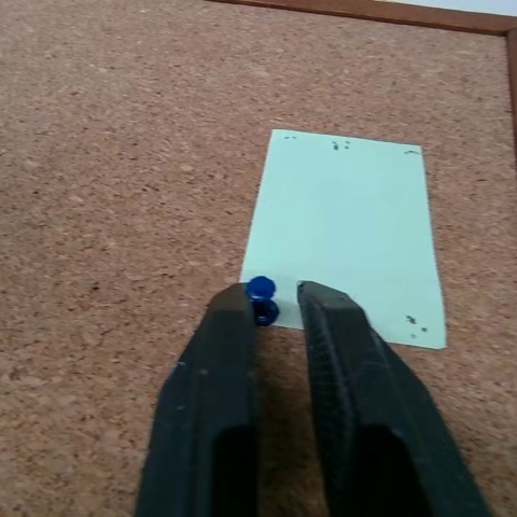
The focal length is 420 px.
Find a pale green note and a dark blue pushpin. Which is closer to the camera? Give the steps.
Pale green note: pixel (343, 215), depth ≈ 12.3 cm
Dark blue pushpin: pixel (260, 288), depth ≈ 9.5 cm
Depths: 9.5 < 12.3
Answer: dark blue pushpin
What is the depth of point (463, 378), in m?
0.09
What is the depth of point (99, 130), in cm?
15.1
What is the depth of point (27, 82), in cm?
17.2
